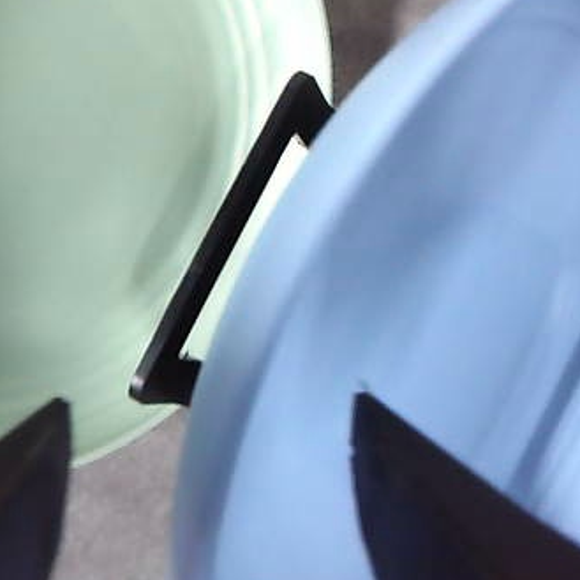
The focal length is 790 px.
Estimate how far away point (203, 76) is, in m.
0.263
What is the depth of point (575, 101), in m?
0.169
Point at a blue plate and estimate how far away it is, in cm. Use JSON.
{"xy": [510, 305], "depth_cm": 19.5}
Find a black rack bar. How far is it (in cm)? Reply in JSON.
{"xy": [221, 244], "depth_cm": 22.4}
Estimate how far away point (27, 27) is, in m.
0.222
